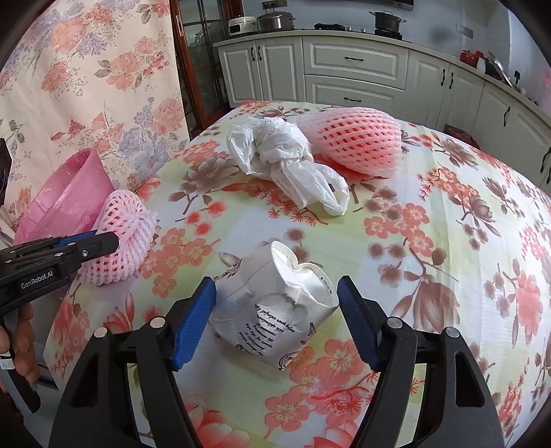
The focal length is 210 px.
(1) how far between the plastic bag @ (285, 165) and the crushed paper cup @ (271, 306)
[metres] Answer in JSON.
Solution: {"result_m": 0.134}
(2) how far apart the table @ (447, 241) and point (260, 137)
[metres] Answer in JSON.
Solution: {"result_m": 0.209}
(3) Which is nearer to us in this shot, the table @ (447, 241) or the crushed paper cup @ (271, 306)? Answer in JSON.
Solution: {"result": "crushed paper cup"}
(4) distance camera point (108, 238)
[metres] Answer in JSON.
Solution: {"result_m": 0.135}
